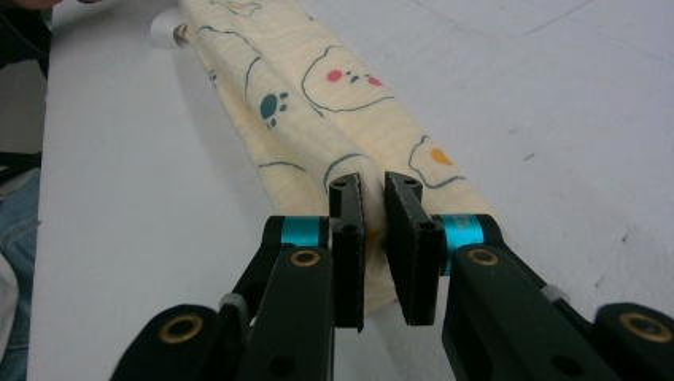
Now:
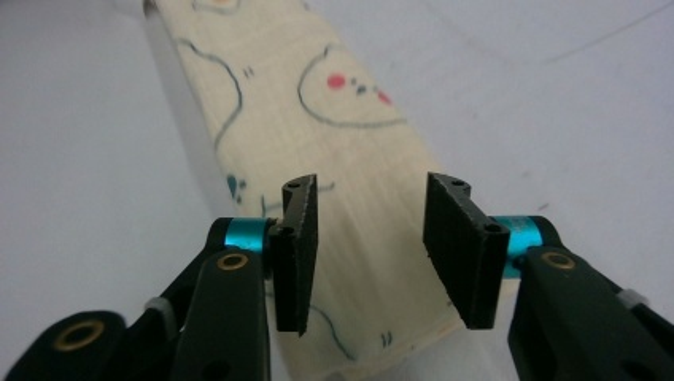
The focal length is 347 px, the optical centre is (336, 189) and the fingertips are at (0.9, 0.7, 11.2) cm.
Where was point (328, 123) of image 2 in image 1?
[326, 109]
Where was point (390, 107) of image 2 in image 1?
[382, 88]
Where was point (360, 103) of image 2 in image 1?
[353, 90]
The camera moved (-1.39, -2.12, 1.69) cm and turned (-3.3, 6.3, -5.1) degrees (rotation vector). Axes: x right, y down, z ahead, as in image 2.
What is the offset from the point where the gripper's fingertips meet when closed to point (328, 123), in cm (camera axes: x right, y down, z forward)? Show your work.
Match in image 1: (326, 109)
Lens distortion: small
With the camera's turn undone = (326, 109) rotated by (3.3, -6.3, 5.1) degrees = (295, 85)
Shift in y = 85 − 123 = -38 px
Pixels from centre = 85 − 189 = -104 px
Depth = (focal length × move down − pixels from centre × move ahead) / shift = (347 × (-2.12) − (-104) × 1.69) / (-38) = (-735.64 − (-175.76)) / (-38) = -559.88 / (-38) = 14.7 cm
Right of the camera = (x − centre x) × depth / focal length = (328 − 336) × 14.7 / 347 = -0.3 cm
Down from the camera = (y − centre y) × depth / focal length = (123 − 189) × 14.7 / 347 = -2.8 cm
From the fingertips = (right, down, depth) − fingertips = (-0.3, -2.8, 14.7) − (0.9, 0.7, 11.2) = (-1.2, -3.5, 3.5) cm
Would closing now pinch that exact spot? no
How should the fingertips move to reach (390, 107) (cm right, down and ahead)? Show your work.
Match in image 1: (382, 88)
Lens distortion: small
With the camera's turn undone = (382, 88) rotated by (3.3, -6.3, 5.1) degrees = (354, 70)
Shift in y = 70 − 107 = -37 px
Pixels from centre = 70 − 189 = -119 px
Depth = (focal length × move down − pixels from centre × move ahead) / shift = (347 × (-2.12) − (-119) × 1.69) / (-37) = (-735.64 − (-201.11)) / (-37) = -534.53 / (-37) = 14.4 cm
Right of the camera = (x − centre x) × depth / focal length = (390 − 336) × 14.4 / 347 = 2.2 cm
Down from the camera = (y − centre y) × depth / focal length = (107 − 189) × 14.4 / 347 = -3.4 cm
From the fingertips = (right, down, depth) − fingertips = (2.2, -3.4, 14.4) − (0.9, 0.7, 11.2) = (1.3, -4.1, 3.2) cm
Would closing now pinch that exact spot? no
